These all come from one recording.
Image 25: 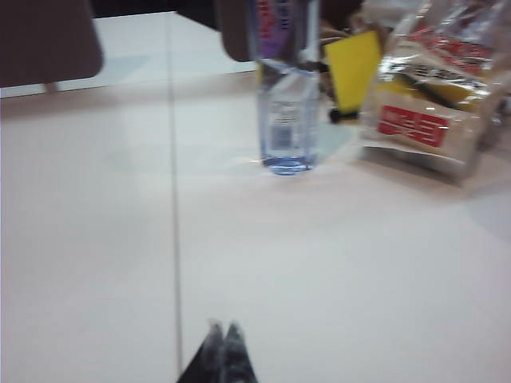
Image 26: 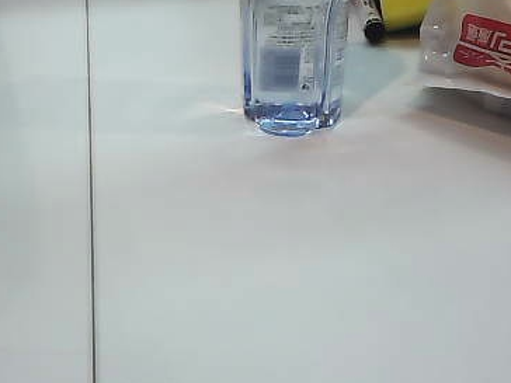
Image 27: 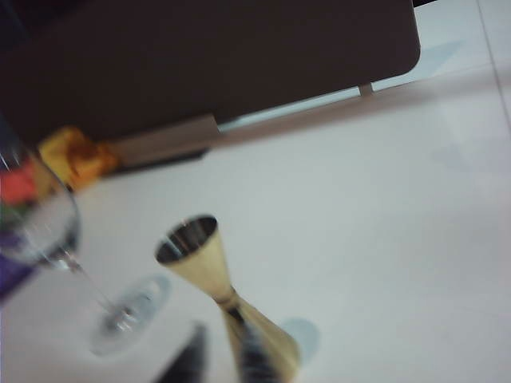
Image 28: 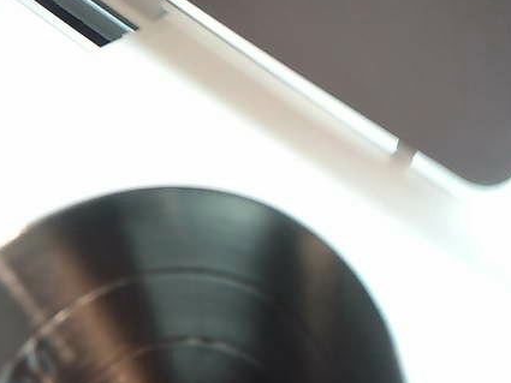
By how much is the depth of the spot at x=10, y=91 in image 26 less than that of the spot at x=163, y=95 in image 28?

4.2 in

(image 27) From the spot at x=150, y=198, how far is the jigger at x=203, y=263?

19.7 in

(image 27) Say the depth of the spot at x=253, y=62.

27.8 in

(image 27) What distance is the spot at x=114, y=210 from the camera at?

27.8 in

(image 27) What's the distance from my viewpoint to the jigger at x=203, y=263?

8.2 in

